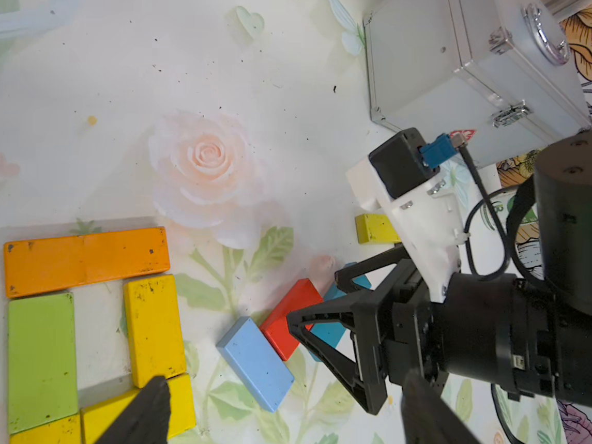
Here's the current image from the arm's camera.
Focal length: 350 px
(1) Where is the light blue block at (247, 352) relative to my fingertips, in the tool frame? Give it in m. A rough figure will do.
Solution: Left: 0.03 m, down: 0.11 m, forward: 0.11 m
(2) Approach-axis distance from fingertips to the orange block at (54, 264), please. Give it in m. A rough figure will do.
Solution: Approximately 0.10 m
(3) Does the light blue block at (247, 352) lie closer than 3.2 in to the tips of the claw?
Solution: No
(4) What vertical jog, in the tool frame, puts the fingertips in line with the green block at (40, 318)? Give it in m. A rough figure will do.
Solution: Down: 0.05 m
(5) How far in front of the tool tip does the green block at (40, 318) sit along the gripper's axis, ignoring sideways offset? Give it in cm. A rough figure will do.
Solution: Approximately 8 cm
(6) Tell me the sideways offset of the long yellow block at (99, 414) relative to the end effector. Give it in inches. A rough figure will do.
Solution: Left: 4 in
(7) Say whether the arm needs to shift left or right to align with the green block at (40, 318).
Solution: Left
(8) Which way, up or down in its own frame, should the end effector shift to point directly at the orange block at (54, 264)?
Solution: Down
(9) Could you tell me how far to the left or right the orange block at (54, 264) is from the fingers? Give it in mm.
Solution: Left: 135 mm
